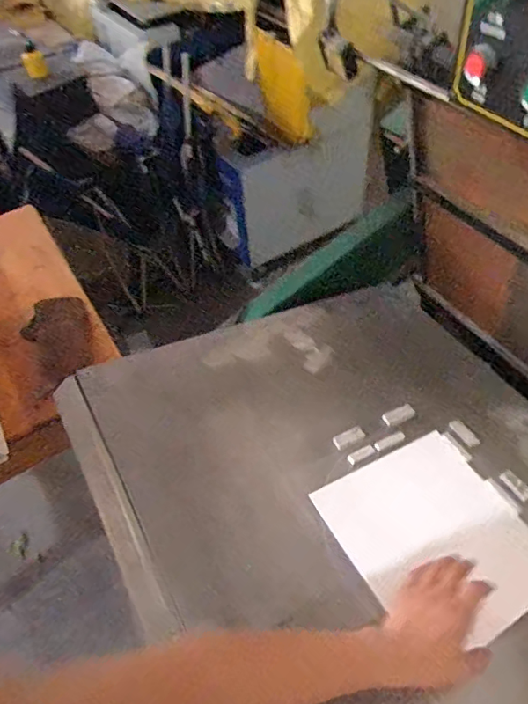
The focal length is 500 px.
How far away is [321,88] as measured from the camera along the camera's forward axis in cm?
167.9

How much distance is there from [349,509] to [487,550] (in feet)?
0.623

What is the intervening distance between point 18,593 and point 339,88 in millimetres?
1957

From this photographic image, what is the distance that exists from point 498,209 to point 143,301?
160.5cm

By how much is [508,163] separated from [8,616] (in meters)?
1.793

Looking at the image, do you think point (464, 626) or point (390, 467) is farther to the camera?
point (390, 467)

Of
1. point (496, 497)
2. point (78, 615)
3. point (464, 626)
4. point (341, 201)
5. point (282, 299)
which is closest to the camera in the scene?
point (464, 626)

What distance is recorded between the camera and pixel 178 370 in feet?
2.906

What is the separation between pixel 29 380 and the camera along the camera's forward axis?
1.125 metres

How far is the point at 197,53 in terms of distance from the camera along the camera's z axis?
2.160 meters

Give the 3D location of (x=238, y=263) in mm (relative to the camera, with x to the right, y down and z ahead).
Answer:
(-114, -387, 2166)

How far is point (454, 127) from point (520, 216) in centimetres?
18.5

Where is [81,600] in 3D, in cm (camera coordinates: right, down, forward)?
(-59.7, 81.3, 162.0)

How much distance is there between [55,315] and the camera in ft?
3.661

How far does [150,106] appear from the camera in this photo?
1.845 meters

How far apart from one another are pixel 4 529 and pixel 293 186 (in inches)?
62.53

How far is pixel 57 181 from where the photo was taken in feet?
5.979

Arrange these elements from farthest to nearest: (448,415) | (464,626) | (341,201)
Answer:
(341,201), (448,415), (464,626)

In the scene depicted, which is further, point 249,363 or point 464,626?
point 249,363

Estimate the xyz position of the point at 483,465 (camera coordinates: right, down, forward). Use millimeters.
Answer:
(344, 177, 776)

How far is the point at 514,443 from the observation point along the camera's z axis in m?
0.815

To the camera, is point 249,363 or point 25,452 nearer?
point 249,363

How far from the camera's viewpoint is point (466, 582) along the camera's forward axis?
572mm
